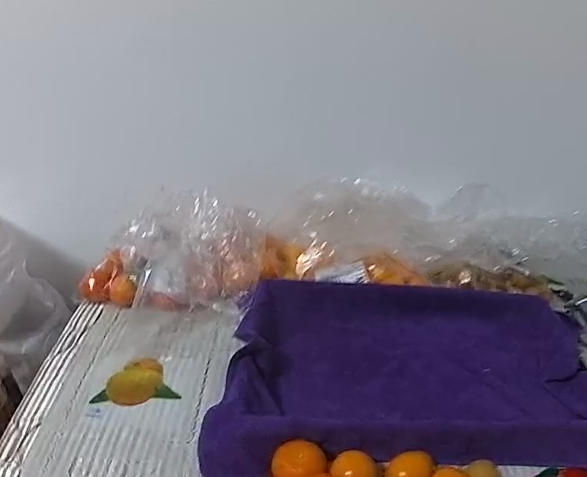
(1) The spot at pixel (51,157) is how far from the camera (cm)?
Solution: 60.4 centimetres
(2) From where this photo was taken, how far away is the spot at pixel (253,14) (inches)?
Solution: 20.9 inches
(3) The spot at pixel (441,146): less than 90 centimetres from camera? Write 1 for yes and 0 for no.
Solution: 1
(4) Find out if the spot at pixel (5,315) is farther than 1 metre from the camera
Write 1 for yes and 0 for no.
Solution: 0
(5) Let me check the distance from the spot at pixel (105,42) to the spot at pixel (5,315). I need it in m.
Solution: 0.374 metres
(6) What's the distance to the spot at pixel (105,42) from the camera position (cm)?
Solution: 54.4 centimetres
